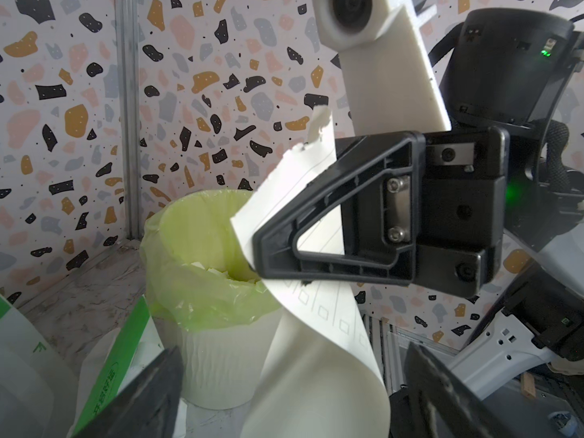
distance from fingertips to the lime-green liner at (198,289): 267 mm.
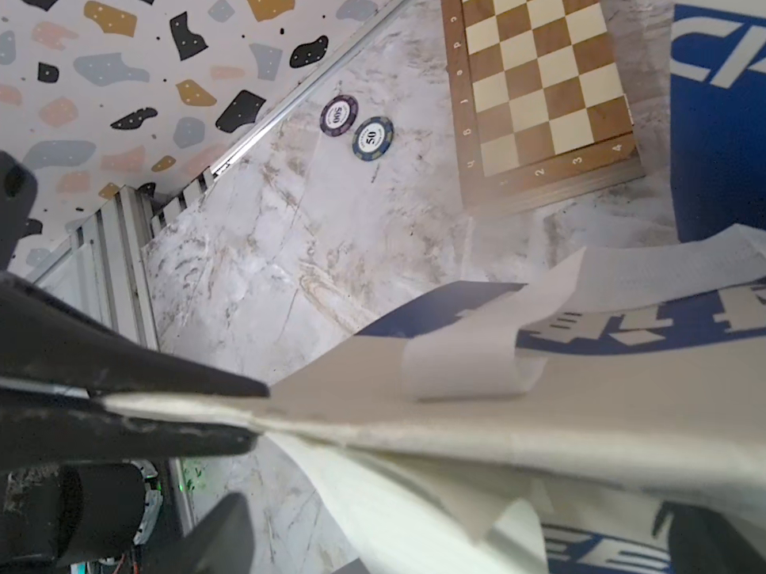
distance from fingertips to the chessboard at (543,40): 339 mm.
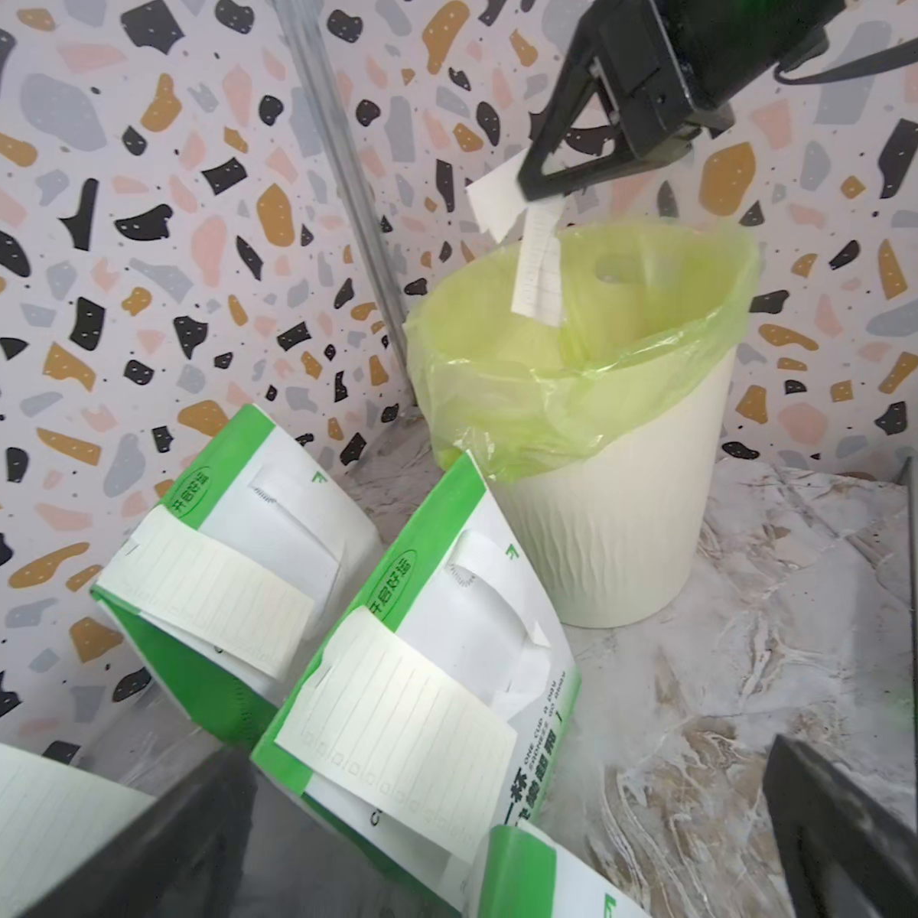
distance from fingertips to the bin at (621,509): 328 mm.
